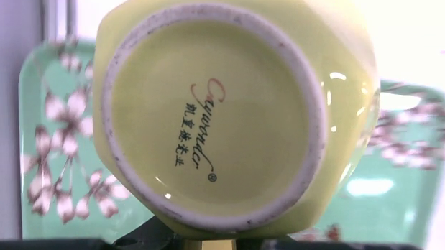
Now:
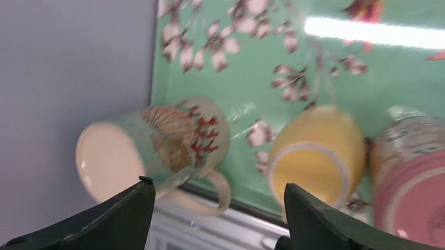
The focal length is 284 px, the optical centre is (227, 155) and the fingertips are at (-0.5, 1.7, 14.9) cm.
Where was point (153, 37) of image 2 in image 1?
[18, 196]
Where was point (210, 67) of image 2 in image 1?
[98, 214]
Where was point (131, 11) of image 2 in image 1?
out of view
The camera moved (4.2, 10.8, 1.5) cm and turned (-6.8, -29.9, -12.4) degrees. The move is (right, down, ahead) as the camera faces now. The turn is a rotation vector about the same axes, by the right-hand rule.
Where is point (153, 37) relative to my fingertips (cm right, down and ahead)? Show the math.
In image 1: (18, 196)
Lens distortion: small
Corrected for the turn = (18, 196) rotated by (6.8, 29.9, 12.4) degrees = (195, 134)
Parallax in y = 134 - 37 = 97 px
Pixels from centre = 134 - 155 = -21 px
Depth = (focal length * move down - pixels from centre * move ahead) / parallax = (284 * 10.8 - (-21) * 1.5) / 97 = (3067.2 - (-31.5)) / 97 = 3098.7 / 97 = 31.9 cm
Right of the camera = (x - centre x) * depth / focal length = (153 - 227) * 31.9 / 284 = -8.3 cm
Down from the camera = (y - centre y) * depth / focal length = (37 - 155) * 31.9 / 284 = -13.3 cm
From the fingertips = (right, down, depth) - fingertips = (-8.3, -13.3, 31.9) - (-0.5, 1.7, 14.9) = (-7.8, -15.0, 17.0) cm
Would closing now pinch that exact spot? no
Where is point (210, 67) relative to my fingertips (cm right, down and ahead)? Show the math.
In image 1: (98, 214)
Lens distortion: small
Corrected for the turn = (98, 214) rotated by (6.8, 29.9, 12.4) degrees = (249, 165)
Parallax in y = 165 - 67 = 98 px
Pixels from centre = 165 - 155 = 10 px
Depth = (focal length * move down - pixels from centre * move ahead) / parallax = (284 * 10.8 - 10 * 1.5) / 98 = (3067.2 - 15) / 98 = 3052.2 / 98 = 31.1 cm
Right of the camera = (x - centre x) * depth / focal length = (210 - 227) * 31.1 / 284 = -1.9 cm
Down from the camera = (y - centre y) * depth / focal length = (67 - 155) * 31.1 / 284 = -9.6 cm
From the fingertips = (right, down, depth) - fingertips = (-1.9, -9.6, 31.1) - (-0.5, 1.7, 14.9) = (-1.4, -11.3, 16.2) cm
Would closing now pinch that exact spot? no
